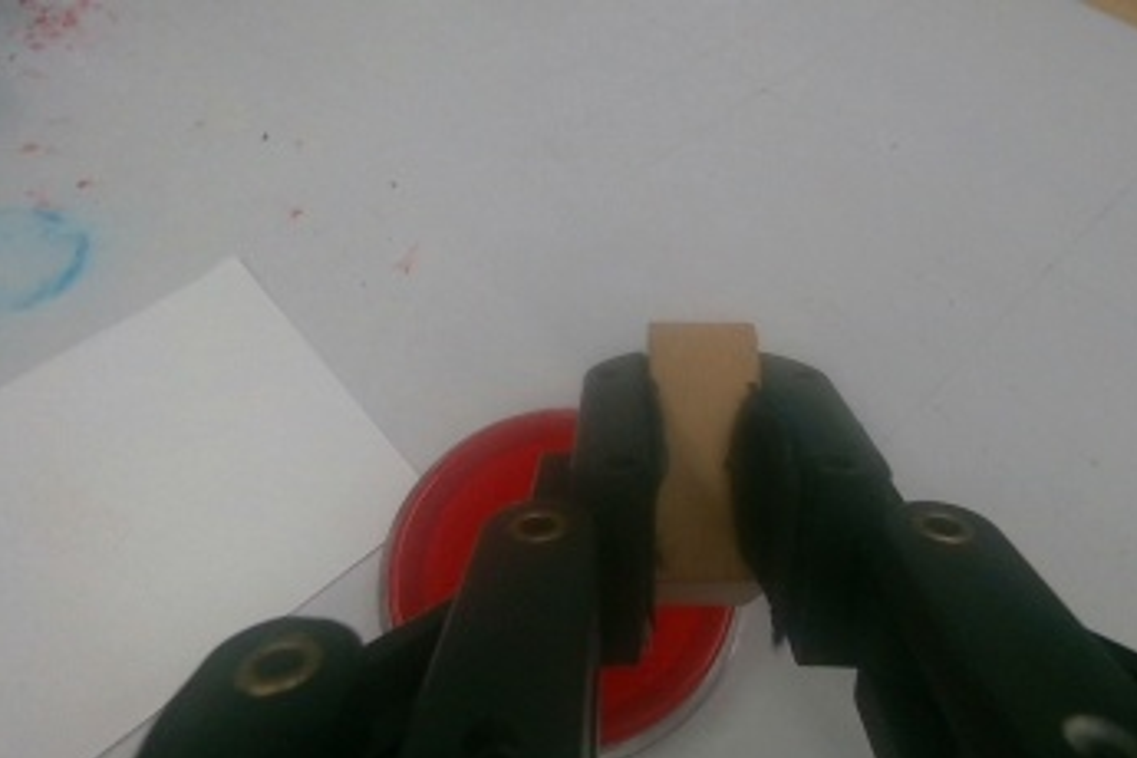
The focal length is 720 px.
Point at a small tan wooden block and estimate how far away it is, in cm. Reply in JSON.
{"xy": [703, 364], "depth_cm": 10.2}
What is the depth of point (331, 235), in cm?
22.2
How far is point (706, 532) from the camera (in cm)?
9.5
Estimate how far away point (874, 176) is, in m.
0.246
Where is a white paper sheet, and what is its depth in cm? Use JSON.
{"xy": [143, 479], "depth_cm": 17.8}
